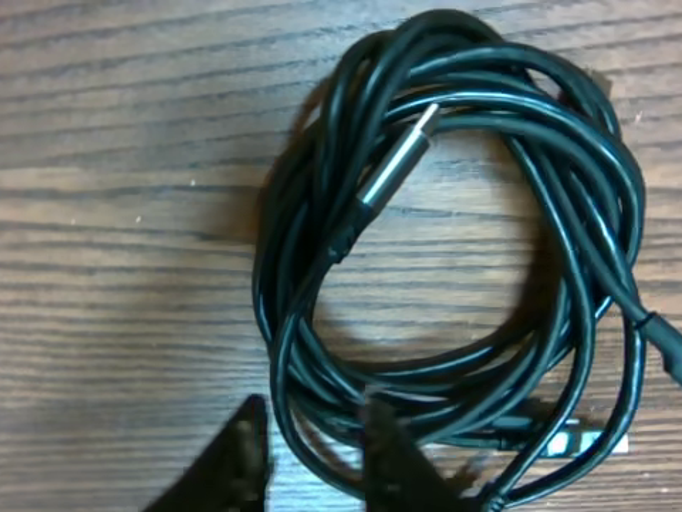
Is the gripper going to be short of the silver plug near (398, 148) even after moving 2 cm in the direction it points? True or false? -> True.
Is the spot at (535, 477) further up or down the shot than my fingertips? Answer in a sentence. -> The spot at (535, 477) is further down in the shot.
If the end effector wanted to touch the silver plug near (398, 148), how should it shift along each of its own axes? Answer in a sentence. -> The fingertips will meet the silver plug near (398, 148) after a gripper-frame move of 2.0 cm right, 4.6 cm up and 4.3 cm forward.
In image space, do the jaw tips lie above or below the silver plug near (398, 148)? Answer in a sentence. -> In the picture, the jaw tips are below the silver plug near (398, 148).
